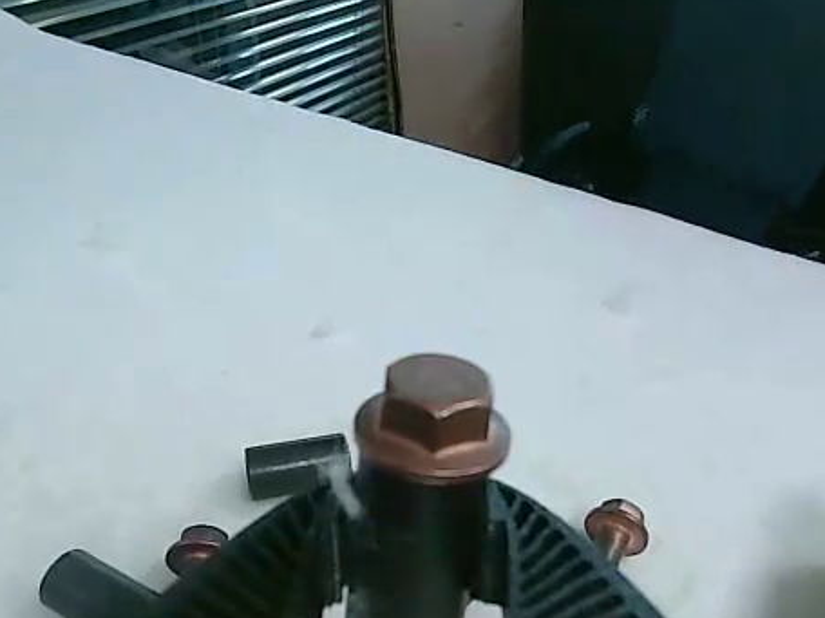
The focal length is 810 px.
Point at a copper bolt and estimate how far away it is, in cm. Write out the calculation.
Pixel: (614, 524)
Endpoints: (600, 505), (638, 552)
Apparent size = √((638 − 600)² + (552 − 505)²) = 60 px
True size ≈ 1.9 cm
Distance = focal length × true size ÷ apparent size = 810 × 1.9 ÷ 60 = 25.6 cm
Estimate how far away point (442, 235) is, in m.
0.434
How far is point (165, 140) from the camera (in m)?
0.502
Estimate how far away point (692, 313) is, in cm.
39.4
